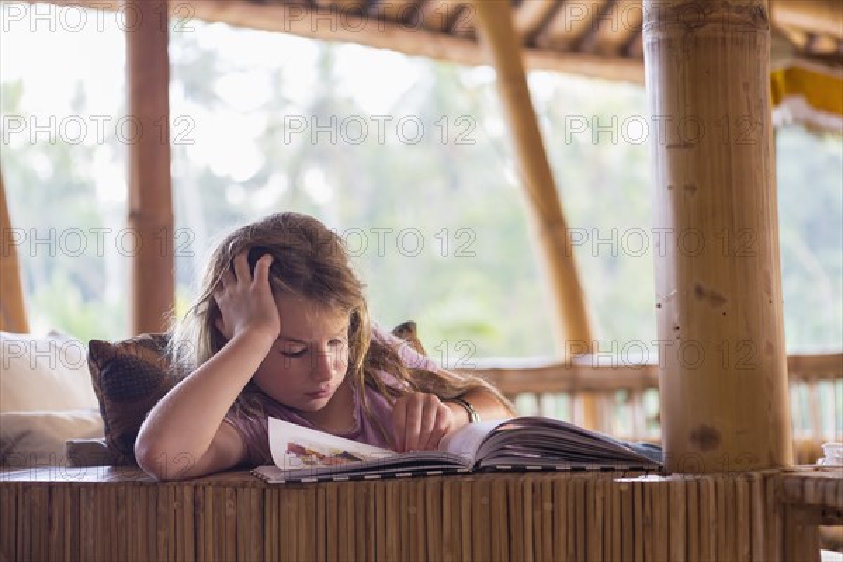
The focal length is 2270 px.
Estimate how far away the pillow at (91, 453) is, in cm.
321.0
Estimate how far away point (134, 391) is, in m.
3.14
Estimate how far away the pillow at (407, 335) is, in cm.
351.4
